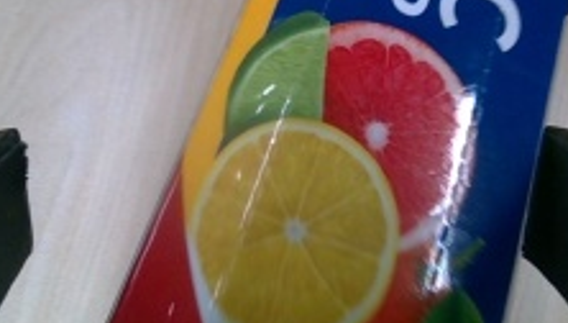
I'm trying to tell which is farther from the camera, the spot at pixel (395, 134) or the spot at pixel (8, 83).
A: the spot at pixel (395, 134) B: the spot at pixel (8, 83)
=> B: the spot at pixel (8, 83)
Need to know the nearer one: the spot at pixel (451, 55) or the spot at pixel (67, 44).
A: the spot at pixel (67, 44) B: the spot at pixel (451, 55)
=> B: the spot at pixel (451, 55)
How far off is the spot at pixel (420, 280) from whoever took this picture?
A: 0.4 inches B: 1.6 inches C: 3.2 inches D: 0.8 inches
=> C: 3.2 inches
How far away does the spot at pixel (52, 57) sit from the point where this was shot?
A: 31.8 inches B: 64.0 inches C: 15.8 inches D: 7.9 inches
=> D: 7.9 inches
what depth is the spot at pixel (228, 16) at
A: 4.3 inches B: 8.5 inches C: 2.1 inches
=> B: 8.5 inches
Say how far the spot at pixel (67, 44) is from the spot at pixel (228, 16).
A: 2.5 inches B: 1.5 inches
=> A: 2.5 inches
